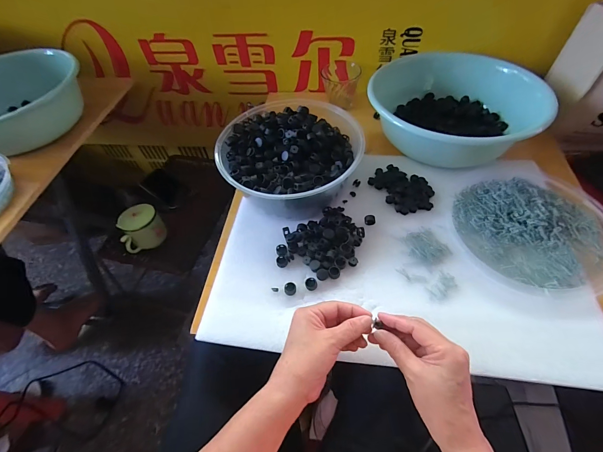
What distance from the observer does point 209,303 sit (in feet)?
1.486

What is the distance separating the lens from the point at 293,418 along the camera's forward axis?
310 mm

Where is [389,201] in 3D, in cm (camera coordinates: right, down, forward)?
(15.6, -4.3, 52.8)

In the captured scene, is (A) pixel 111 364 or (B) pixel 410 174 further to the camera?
(A) pixel 111 364

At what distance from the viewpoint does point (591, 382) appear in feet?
1.156

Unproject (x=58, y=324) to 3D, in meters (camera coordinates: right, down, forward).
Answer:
(-0.811, 0.330, 0.995)

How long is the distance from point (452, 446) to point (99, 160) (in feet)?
4.748

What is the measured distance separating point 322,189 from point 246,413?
30.3 cm

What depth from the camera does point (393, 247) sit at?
1.574 feet

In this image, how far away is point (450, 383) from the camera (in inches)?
11.65

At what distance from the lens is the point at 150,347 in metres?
1.002

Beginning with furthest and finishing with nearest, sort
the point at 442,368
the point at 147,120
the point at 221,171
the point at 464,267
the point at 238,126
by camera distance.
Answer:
the point at 147,120, the point at 238,126, the point at 221,171, the point at 464,267, the point at 442,368

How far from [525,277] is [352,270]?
0.797 ft

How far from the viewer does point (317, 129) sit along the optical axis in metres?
0.542

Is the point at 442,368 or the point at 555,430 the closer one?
the point at 442,368

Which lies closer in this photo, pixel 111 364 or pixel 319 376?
pixel 319 376

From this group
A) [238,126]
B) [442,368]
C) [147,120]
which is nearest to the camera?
[442,368]

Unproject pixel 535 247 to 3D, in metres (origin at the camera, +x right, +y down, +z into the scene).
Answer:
(0.352, 0.032, 0.449)

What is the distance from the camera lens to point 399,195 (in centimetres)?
52.5

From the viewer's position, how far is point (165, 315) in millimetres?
993

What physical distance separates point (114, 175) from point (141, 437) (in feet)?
3.255

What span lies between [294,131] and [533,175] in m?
0.433

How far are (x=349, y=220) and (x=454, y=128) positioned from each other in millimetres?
316
